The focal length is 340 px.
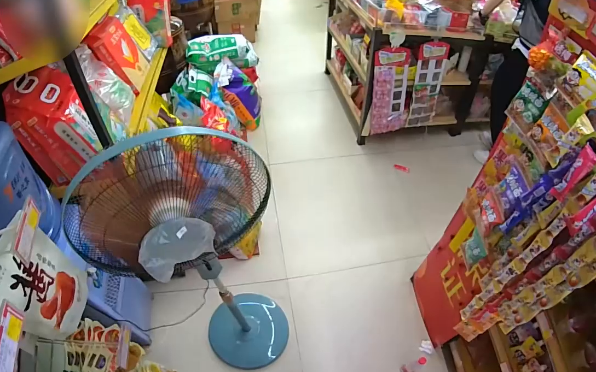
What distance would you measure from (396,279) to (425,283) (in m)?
0.194

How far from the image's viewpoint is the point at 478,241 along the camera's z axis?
966 millimetres

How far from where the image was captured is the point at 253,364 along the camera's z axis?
4.307 feet

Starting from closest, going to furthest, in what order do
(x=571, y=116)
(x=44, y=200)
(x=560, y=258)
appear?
(x=571, y=116) → (x=560, y=258) → (x=44, y=200)

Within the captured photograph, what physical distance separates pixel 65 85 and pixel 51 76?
0.251 feet

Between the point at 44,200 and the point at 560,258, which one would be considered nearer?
the point at 560,258

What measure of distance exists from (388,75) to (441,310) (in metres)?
1.323

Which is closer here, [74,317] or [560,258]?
[74,317]

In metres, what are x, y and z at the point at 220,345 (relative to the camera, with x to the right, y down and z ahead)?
(-0.345, 0.707, 1.349)

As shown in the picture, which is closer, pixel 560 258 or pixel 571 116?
pixel 571 116

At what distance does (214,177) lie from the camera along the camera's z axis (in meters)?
1.601

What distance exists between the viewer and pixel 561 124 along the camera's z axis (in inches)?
22.86

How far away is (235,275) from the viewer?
63.93 inches

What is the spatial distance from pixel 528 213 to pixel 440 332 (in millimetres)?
916

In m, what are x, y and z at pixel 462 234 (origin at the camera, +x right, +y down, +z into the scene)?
(0.609, 0.175, 1.134)

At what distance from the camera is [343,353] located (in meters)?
1.359

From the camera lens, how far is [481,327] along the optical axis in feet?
3.456

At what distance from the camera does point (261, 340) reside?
140.1cm

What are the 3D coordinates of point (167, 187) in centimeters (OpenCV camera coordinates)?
(-25.5, 0.2, 62.4)

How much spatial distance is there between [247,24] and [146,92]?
2175 millimetres

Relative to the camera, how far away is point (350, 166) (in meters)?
2.224

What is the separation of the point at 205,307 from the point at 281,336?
15.02 inches

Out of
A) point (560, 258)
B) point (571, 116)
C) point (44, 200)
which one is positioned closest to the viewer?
point (571, 116)
